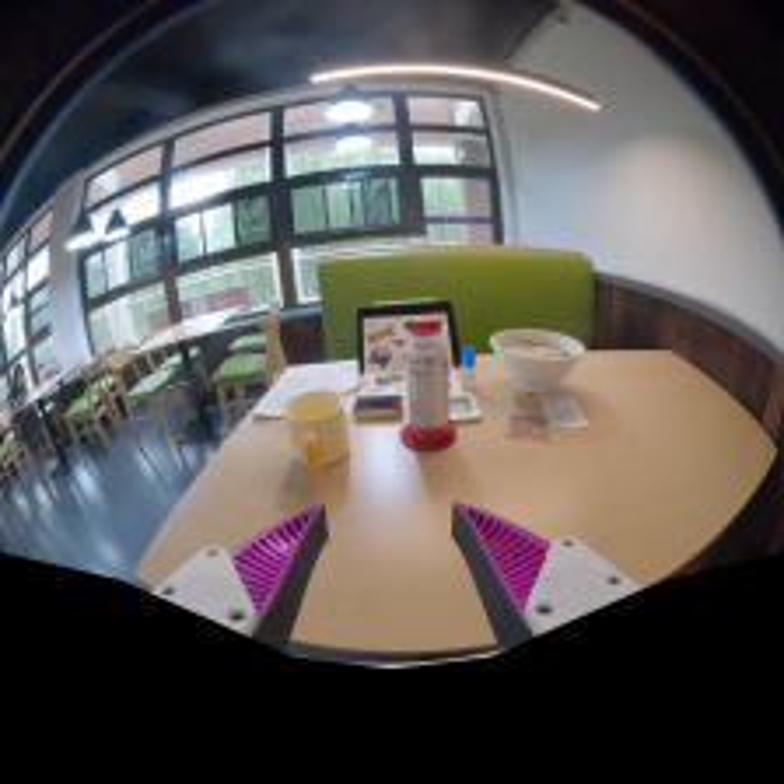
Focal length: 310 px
width of the yellow cup at pixel (320, 428) - 7 cm.
the green booth seat at pixel (456, 288)–the yellow cup at pixel (320, 428) distance - 101 cm.
the yellow cup at pixel (320, 428) z-depth - 39 cm.
camera depth of the green booth seat at pixel (456, 288) - 121 cm.
